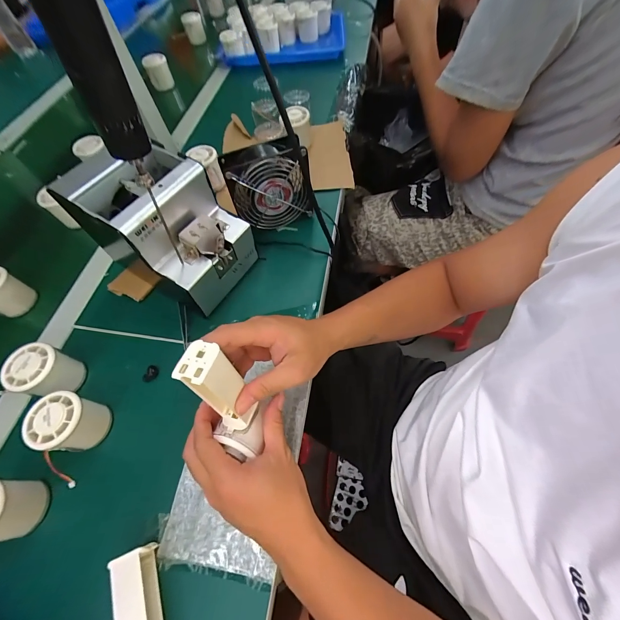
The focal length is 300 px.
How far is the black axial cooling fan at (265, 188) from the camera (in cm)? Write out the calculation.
Edges: (252, 144), (280, 228)
Actual size: about 13.6 cm
Size in the image = sqrt((280 - 252)^2 + (228 - 144)^2) = 89 px
Distance from the camera = focal length * actual size / size in the image = 300 * 13.6 / 89 = 45.8 cm
